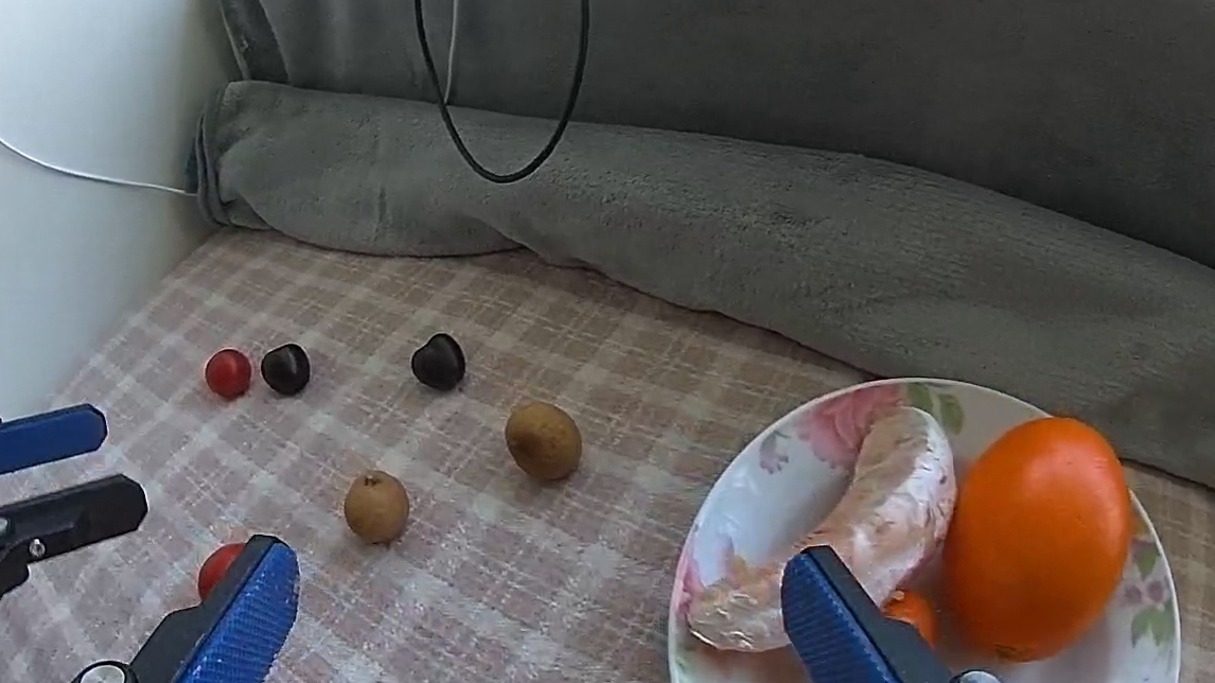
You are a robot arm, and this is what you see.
Suppose the frame were flipped horizontally; would the small brown fruit near 543,439 then be leftward of the small red tomato near 225,372? Answer in JSON.
Answer:
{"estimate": "yes"}
For someone standing opposite the camera and facing it, is the small red tomato near 225,372 to their right or left of the small brown fruit near 543,439? Answer in JSON.
Answer:
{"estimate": "right"}
